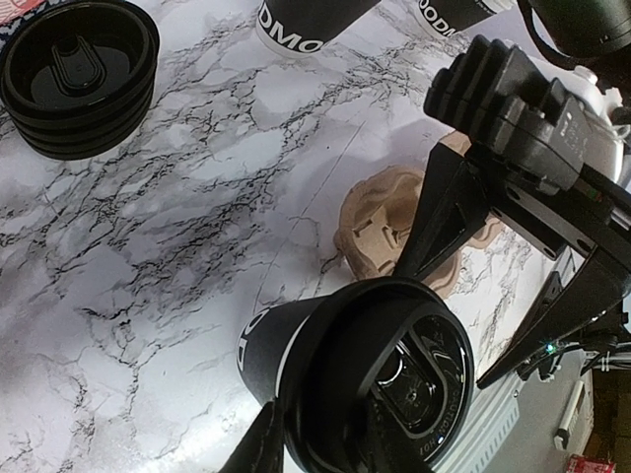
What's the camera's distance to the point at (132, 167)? roughly 17.8 cm
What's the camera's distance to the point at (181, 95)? roughly 19.9 cm
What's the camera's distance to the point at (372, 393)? roughly 9.1 cm
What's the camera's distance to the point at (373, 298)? roughly 11.2 cm
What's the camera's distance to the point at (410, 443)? roughly 6.7 cm
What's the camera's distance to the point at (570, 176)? roughly 7.3 cm
